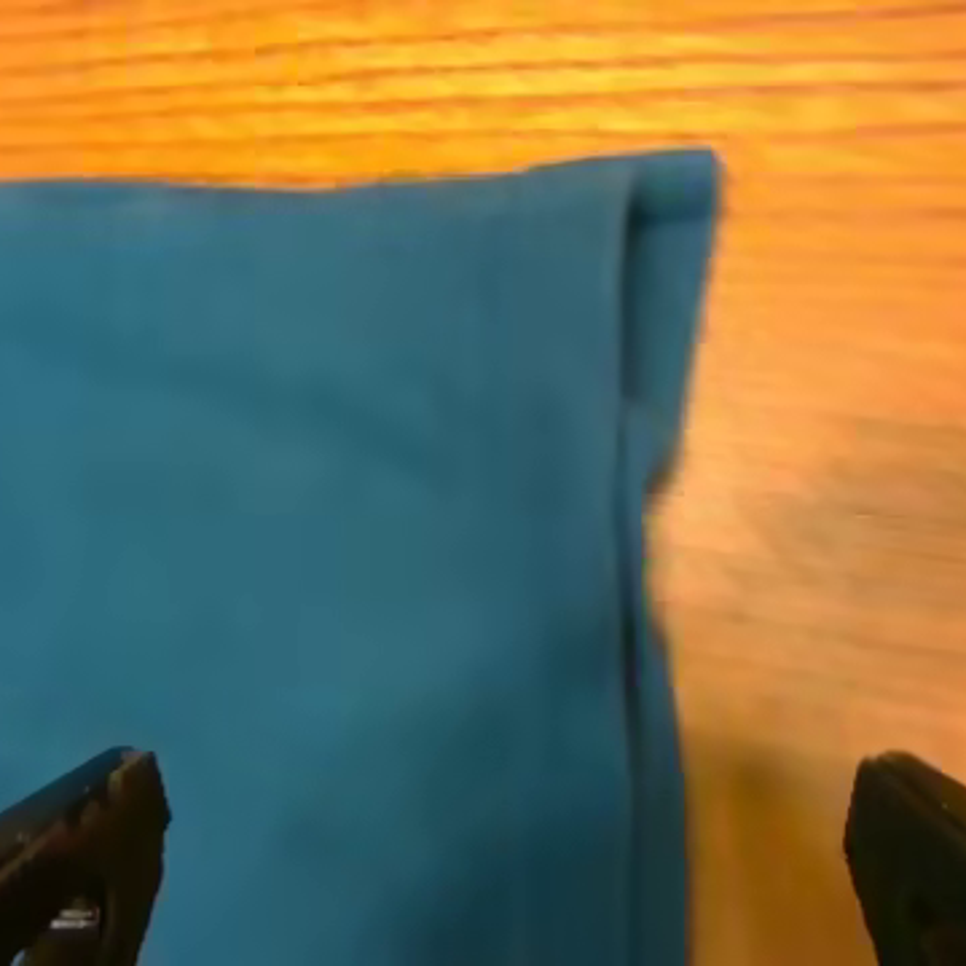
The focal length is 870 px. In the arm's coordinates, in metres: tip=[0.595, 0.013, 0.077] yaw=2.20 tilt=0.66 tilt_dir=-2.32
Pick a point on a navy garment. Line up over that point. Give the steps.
Navy garment: pixel (156, 468)
Where the gripper would land: (561, 745)
Offset right in the picture ~ -0.091 m
Offset up in the picture ~ 0.057 m
Picture right, in the arm's axes = (cos(yaw), sin(yaw)) = (cos(2.20), sin(2.20)) = (-0.589, 0.808)
Picture up, in the arm's axes = (-sin(yaw), cos(yaw)) = (-0.808, -0.589)
Move = offset right * picture right + offset up * picture up = -0.091 * (-0.589, 0.808) + 0.057 * (-0.808, -0.589) = (0.008, -0.107) m
Target = tip + move = (0.595, 0.013) + (0.008, -0.107) = (0.603, -0.094) m
Length of the move = sqrt(0.008**2 + (-0.107)**2) = 0.107 m
Lined up before the move (within 0.02 m)? 0.107 >= 0.02, so no
